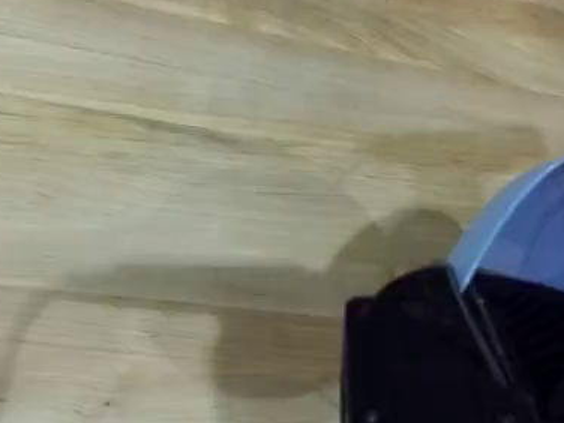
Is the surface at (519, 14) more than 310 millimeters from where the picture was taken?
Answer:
yes
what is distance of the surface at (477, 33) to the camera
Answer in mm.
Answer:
The surface at (477, 33) sits about 506 millimeters away.
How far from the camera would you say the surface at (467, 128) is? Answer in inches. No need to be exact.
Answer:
The camera is 19 inches from the surface at (467, 128).
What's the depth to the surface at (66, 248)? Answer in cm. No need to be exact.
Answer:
The surface at (66, 248) sits about 41 centimeters away.
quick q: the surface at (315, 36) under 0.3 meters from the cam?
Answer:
no
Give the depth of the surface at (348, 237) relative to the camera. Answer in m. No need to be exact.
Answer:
Roughly 0.45 meters from the viewpoint.
